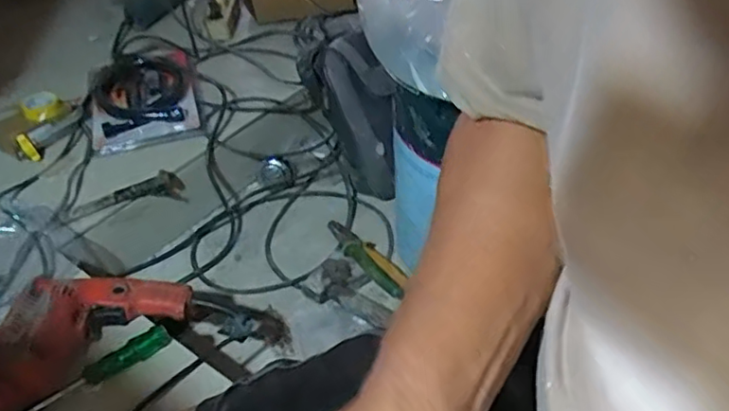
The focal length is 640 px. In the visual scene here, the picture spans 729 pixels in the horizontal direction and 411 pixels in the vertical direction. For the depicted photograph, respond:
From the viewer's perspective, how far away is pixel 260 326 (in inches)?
35.07

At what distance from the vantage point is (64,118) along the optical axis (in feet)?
3.350

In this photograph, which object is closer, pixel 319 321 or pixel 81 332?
pixel 81 332

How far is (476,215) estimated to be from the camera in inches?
13.23

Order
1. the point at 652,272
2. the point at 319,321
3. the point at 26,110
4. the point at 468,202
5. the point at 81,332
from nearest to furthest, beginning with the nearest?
the point at 652,272 → the point at 468,202 → the point at 81,332 → the point at 319,321 → the point at 26,110

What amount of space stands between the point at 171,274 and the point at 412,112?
19.15 inches

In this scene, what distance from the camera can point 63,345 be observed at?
688 millimetres

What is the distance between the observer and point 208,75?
1.145 meters

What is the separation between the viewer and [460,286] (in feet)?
1.033

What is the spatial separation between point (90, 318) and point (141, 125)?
416 millimetres

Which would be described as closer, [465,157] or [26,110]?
[465,157]

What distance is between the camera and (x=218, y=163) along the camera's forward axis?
103.3 centimetres

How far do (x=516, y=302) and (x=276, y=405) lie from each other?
234mm

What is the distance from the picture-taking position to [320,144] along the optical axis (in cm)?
114.2

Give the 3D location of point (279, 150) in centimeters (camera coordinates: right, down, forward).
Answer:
(-14.8, -9.6, 111.1)

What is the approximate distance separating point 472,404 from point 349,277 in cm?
65.7

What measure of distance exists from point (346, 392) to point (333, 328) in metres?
0.405

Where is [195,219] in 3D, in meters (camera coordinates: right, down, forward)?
(-0.278, 0.023, 1.049)

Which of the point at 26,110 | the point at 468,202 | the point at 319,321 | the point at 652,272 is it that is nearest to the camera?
the point at 652,272

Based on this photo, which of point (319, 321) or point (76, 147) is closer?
point (319, 321)

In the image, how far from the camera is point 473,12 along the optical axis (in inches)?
14.24

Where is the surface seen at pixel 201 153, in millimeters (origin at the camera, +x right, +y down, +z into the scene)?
(-259, -82, 1011)

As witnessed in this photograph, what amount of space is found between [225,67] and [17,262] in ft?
1.769
